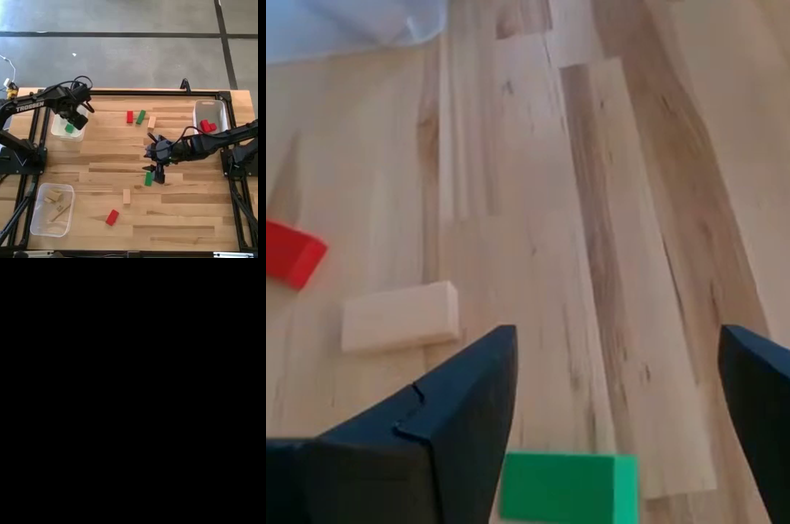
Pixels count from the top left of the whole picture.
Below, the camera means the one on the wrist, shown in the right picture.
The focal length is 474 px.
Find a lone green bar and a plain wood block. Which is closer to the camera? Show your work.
Lone green bar: pixel (557, 489), depth ≈ 21.3 cm
Plain wood block: pixel (398, 316), depth ≈ 25.5 cm
Comparison: 21.3 < 25.5
Answer: lone green bar
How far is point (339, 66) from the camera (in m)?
0.36
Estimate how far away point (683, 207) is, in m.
0.28
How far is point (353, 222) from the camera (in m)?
0.30
